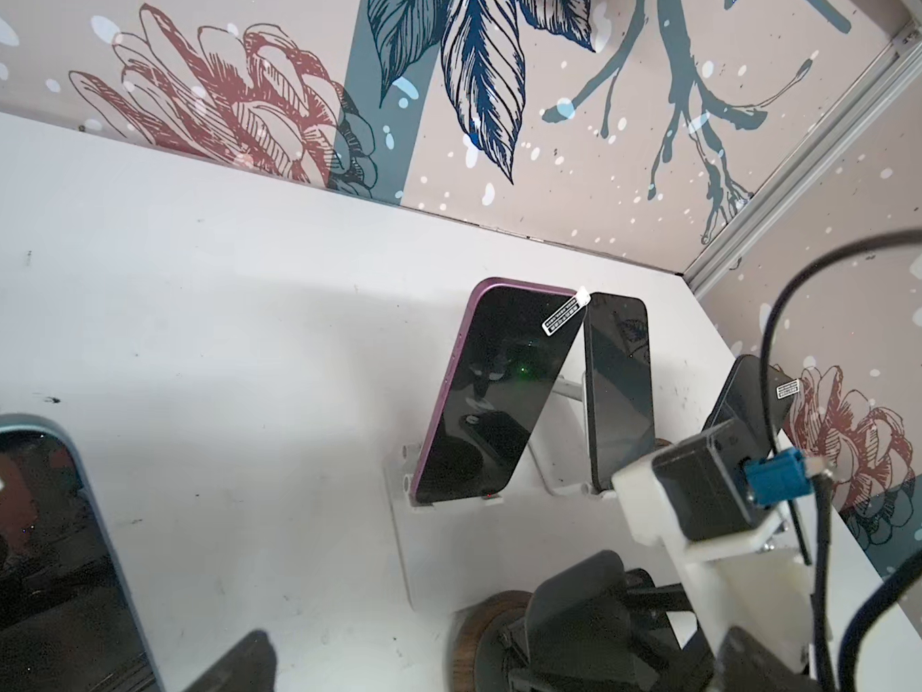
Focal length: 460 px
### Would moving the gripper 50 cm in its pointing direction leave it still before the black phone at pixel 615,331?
nope

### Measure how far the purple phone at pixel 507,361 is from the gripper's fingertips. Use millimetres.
170 mm

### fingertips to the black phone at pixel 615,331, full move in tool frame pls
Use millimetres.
right by 103 mm, down by 40 mm and forward by 286 mm

